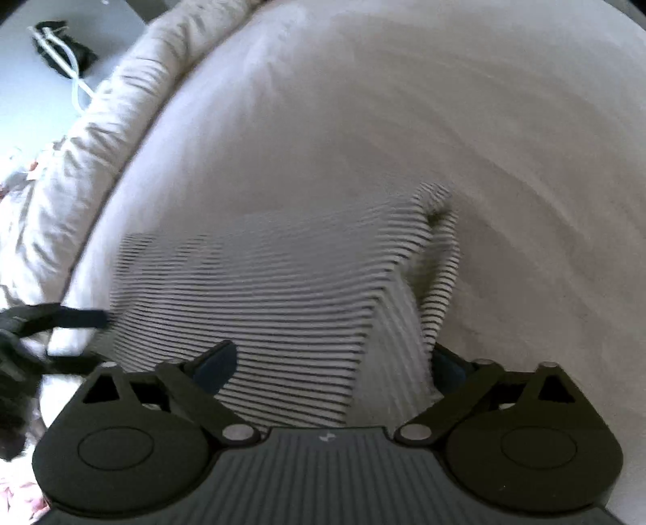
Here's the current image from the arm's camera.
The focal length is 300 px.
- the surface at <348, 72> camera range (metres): 0.30
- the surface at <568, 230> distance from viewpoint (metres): 0.16
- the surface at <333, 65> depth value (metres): 0.32
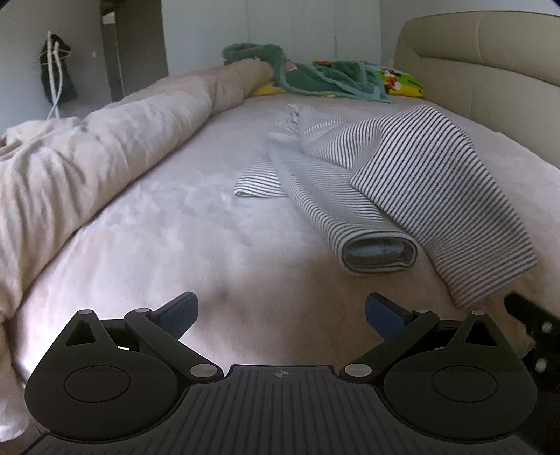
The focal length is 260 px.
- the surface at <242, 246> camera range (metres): 0.24
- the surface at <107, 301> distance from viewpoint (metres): 0.19
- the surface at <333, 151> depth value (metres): 0.27
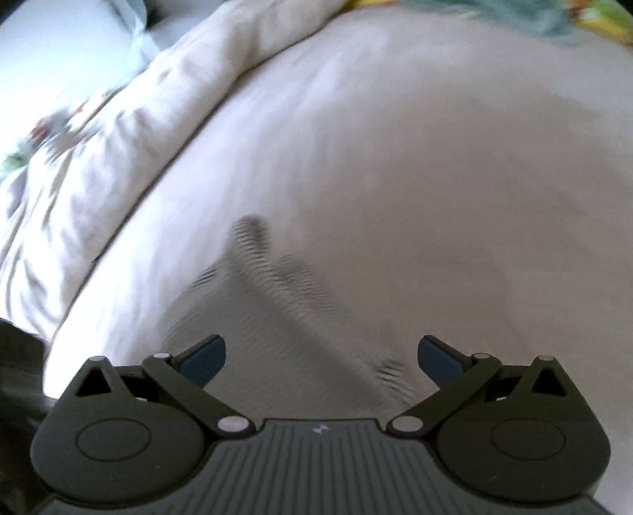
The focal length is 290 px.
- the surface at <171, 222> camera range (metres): 0.38
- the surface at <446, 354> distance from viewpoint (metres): 0.10
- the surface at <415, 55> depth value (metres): 0.39
